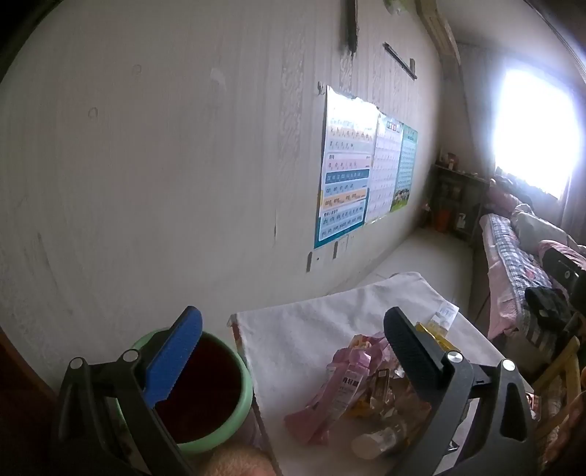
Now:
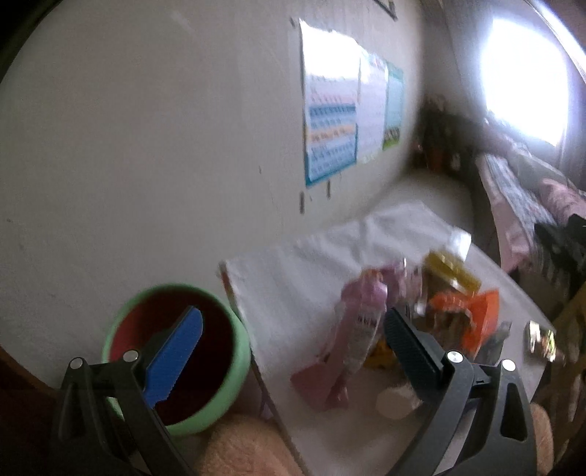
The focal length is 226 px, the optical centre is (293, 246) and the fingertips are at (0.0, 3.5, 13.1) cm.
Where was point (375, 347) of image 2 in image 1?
[356, 401]
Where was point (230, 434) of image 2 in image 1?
[229, 457]
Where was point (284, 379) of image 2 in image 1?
[278, 419]
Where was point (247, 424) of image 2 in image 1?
[243, 449]
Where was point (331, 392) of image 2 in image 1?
[316, 432]
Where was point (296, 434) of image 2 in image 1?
[283, 462]
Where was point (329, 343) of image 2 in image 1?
[318, 395]
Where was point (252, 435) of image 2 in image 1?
[247, 459]
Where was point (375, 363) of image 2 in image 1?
[354, 414]
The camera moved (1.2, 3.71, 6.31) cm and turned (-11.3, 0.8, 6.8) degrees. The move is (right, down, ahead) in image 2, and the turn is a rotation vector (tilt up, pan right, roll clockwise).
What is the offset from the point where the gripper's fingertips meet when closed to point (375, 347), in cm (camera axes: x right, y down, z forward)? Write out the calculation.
Same point in image 1: (356, 401)
Lens distortion: too large to triangulate
Depth by eye ≈ 24.4 cm
Right of the camera ≈ 10.1 cm
Down from the camera ≈ 12.3 cm
From the fingertips = (right, down, depth) - fingertips = (10.1, 12.3, 24.4) - (0.0, 3.5, 13.1) = (10.1, 8.8, 11.3) cm
Would closing now pinch that exact spot? no
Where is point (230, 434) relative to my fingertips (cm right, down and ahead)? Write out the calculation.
Same point in image 1: (229, 457)
Lens distortion: too large to triangulate
Depth by eye ≈ 17.0 cm
Right of the camera ≈ -6.6 cm
Down from the camera ≈ 19.9 cm
From the fingertips = (right, down, depth) - fingertips = (-6.6, 19.9, 17.0) - (0.0, 3.5, 13.1) = (-6.6, 16.4, 3.9) cm
Would closing now pinch that exact spot? no
